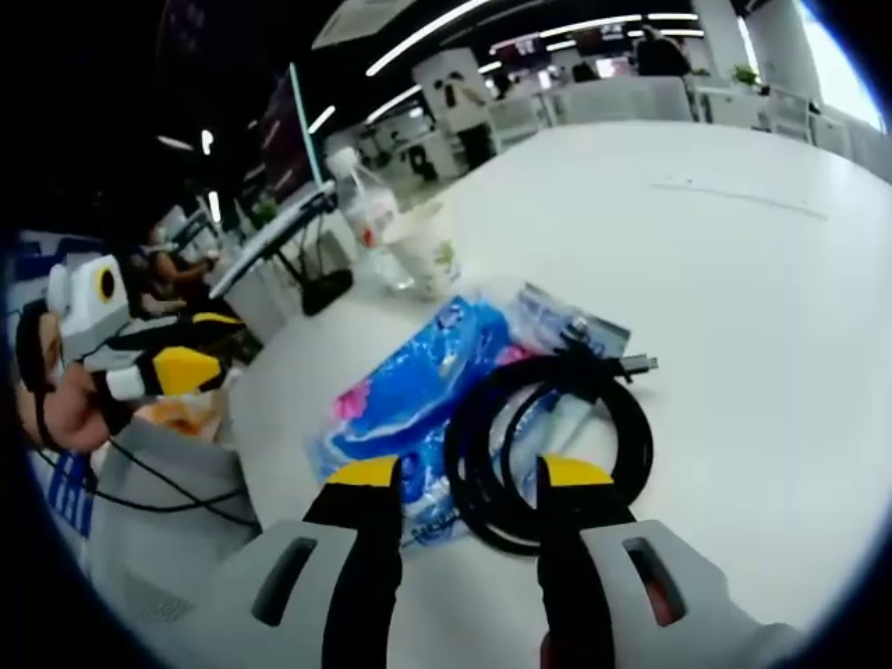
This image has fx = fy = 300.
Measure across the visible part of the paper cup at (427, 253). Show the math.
Real size ≈ 5.1 cm
Opposite edges: (403, 266), (453, 241)
Size in pixels = √((453 − 403)² + (266 − 241)²) = 56 px
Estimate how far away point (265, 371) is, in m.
0.358
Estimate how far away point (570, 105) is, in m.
3.196
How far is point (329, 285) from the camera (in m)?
0.417
